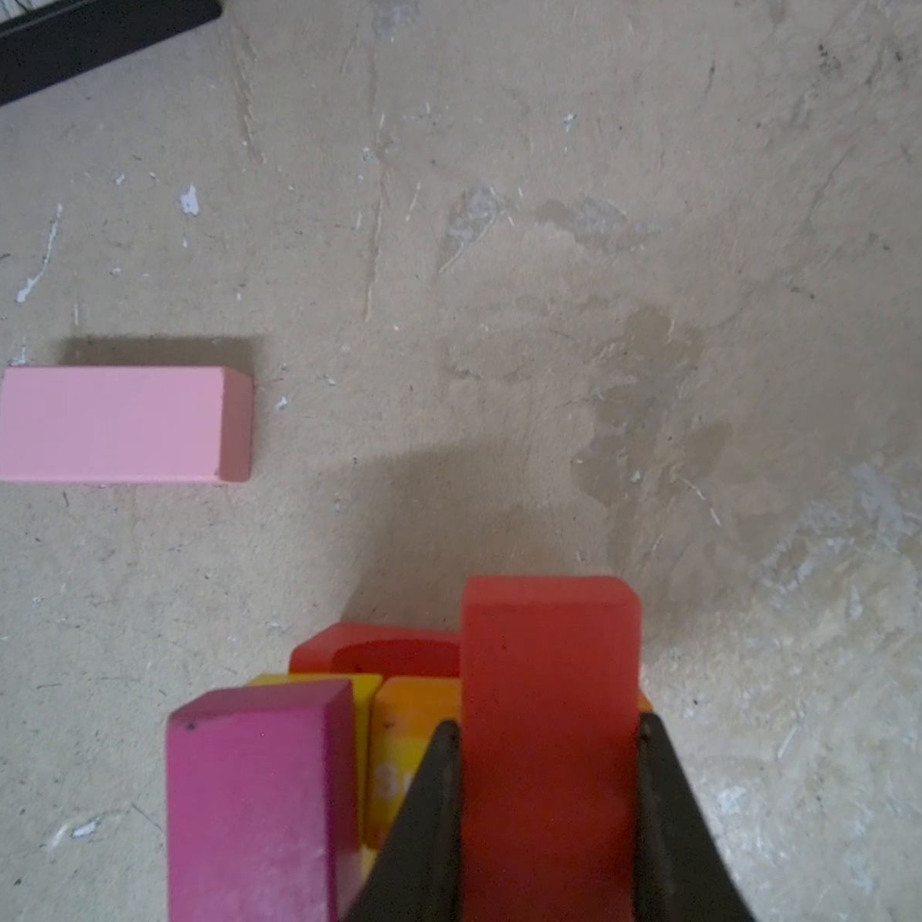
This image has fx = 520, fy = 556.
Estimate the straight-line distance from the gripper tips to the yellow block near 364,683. 41 mm.
